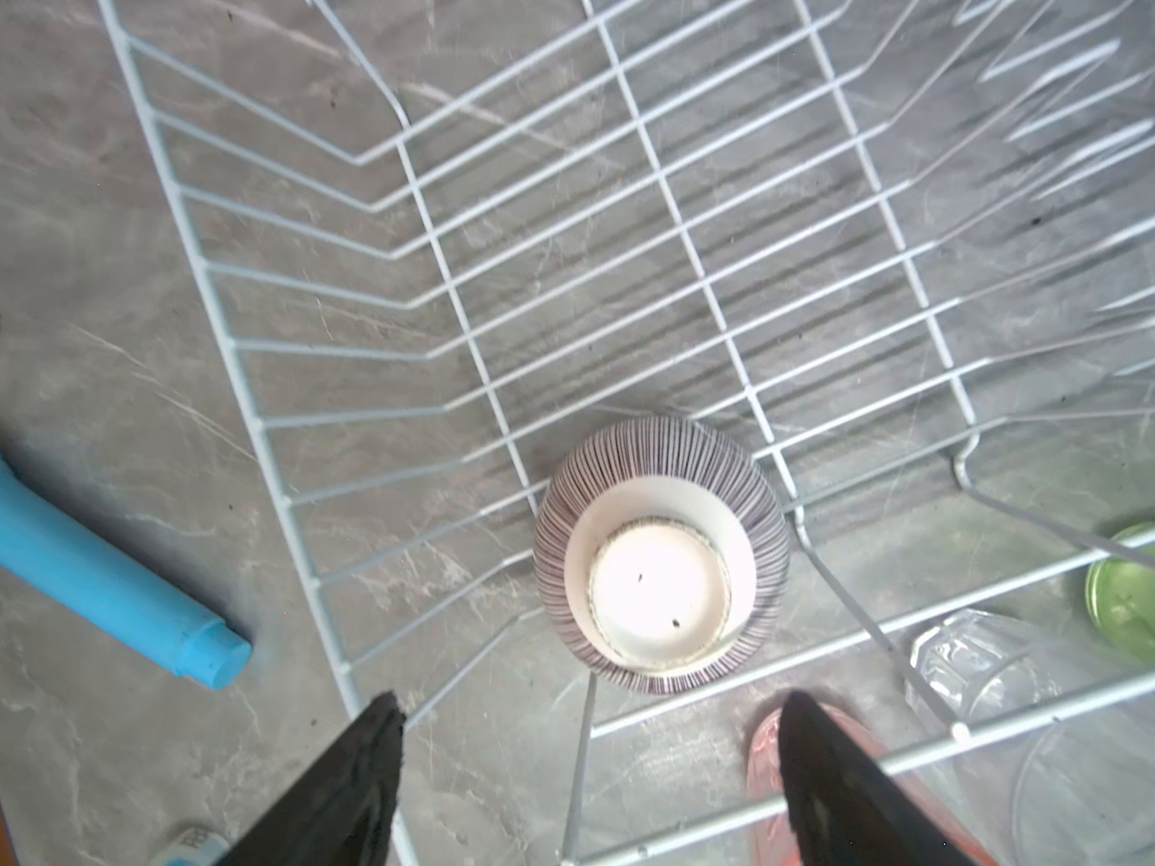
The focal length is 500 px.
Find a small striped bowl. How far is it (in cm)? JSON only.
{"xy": [662, 532], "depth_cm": 17.4}
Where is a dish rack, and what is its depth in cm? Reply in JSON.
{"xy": [994, 125], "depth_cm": 23.0}
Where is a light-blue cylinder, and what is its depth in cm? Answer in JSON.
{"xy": [76, 569], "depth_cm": 27.0}
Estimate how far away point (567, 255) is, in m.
0.260
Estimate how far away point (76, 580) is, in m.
0.269
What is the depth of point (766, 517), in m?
0.193
